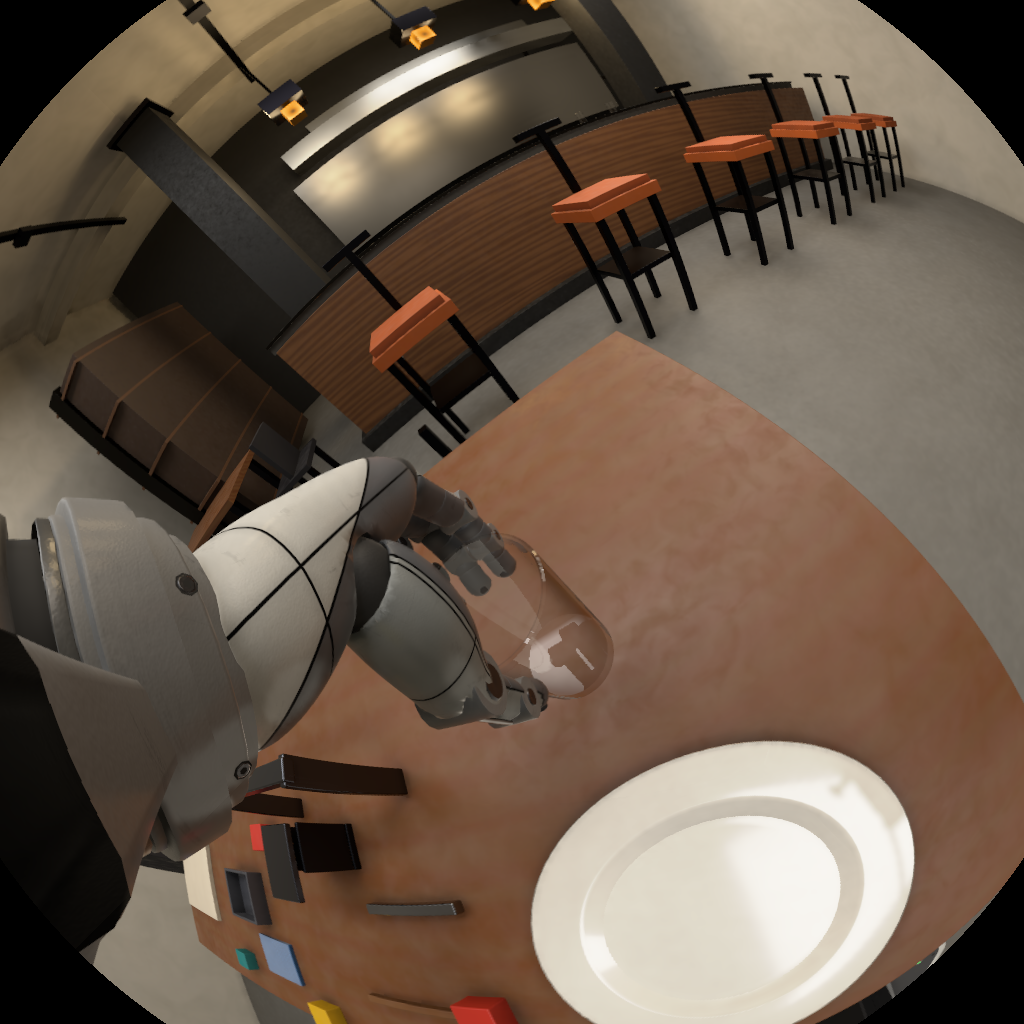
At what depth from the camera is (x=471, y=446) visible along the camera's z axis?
1.786 ft

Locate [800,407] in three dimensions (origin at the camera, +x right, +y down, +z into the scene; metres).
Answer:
(1.056, -0.382, 1.040)

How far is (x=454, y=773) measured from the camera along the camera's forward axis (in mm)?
285

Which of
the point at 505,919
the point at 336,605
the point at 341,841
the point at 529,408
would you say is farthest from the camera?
the point at 529,408

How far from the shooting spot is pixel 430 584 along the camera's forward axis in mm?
88

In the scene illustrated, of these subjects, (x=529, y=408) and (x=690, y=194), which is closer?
(x=529, y=408)

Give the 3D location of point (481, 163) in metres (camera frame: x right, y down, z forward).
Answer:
(-0.428, -4.888, 3.591)

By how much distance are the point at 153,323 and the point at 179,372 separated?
754 millimetres

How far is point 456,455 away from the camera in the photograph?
0.55 m

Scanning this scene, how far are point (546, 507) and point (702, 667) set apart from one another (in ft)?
0.76

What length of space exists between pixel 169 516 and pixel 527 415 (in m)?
4.63

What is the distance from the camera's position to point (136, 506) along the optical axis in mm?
2562

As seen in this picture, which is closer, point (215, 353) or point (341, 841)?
point (341, 841)

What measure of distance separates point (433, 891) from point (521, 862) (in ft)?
0.36

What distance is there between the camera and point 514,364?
223.9 cm

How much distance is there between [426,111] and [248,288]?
3585mm

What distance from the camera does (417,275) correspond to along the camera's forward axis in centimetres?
202.2

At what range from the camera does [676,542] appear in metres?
0.30

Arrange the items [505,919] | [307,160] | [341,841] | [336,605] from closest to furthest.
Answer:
[336,605] → [505,919] → [341,841] → [307,160]

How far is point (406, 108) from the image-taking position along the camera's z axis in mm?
2811

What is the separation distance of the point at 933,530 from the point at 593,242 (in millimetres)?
2650

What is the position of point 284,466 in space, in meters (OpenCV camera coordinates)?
(-1.455, -0.291, 2.067)

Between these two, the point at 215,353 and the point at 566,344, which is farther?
the point at 215,353
